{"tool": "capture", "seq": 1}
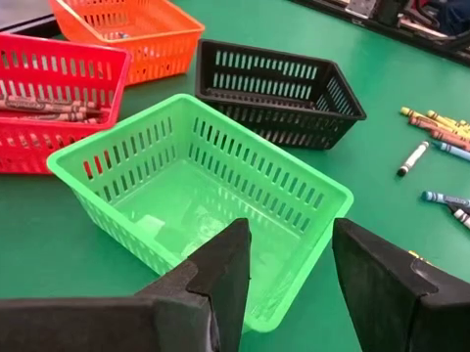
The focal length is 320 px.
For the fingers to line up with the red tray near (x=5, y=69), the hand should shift 8.8 inches left.
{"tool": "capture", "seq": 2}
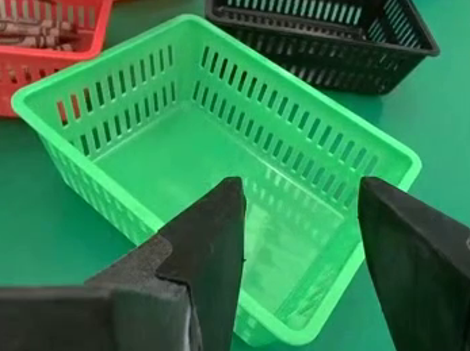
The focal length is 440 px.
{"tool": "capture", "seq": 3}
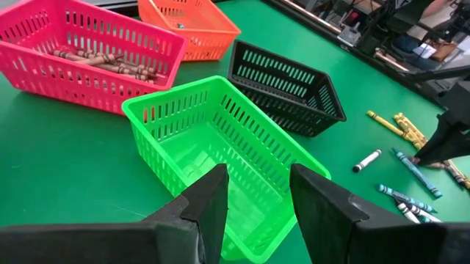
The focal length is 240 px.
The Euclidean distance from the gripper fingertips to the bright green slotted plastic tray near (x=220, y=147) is 6.6 inches.
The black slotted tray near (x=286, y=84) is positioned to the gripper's right.
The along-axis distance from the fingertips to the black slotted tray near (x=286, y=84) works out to 11.8 inches.
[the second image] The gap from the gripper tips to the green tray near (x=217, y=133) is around 6.5 inches.
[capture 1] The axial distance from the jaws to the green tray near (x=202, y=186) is 5.7 inches.
